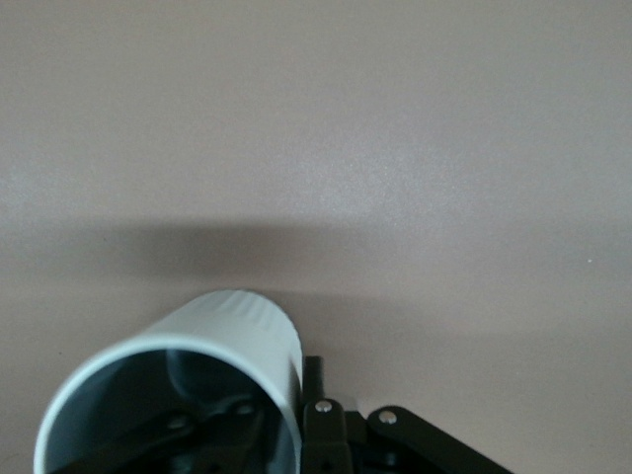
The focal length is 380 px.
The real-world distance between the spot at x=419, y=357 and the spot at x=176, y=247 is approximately 13.7 cm.
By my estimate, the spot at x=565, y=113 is 19.3 cm from the camera.
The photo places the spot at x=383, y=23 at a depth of 18.7 cm.
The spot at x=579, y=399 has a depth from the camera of 20.4 cm.
